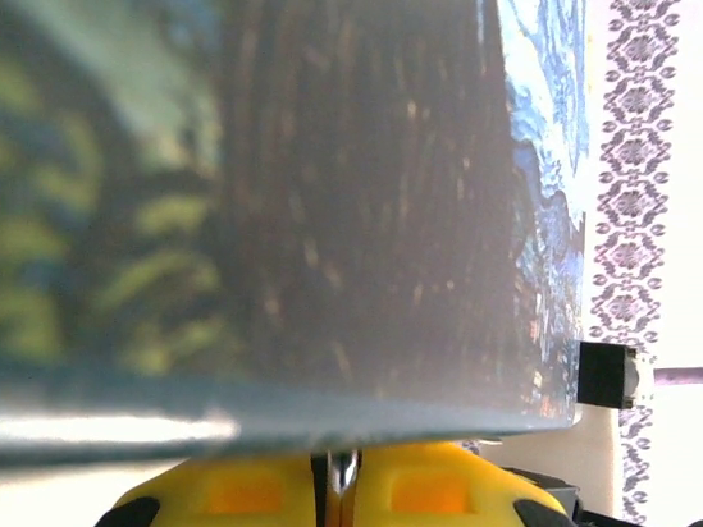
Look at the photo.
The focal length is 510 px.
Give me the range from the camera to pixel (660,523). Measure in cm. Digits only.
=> 56.3
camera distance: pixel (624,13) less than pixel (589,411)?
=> no
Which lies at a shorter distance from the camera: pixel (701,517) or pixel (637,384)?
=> pixel (637,384)
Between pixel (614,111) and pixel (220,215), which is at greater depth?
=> pixel (614,111)
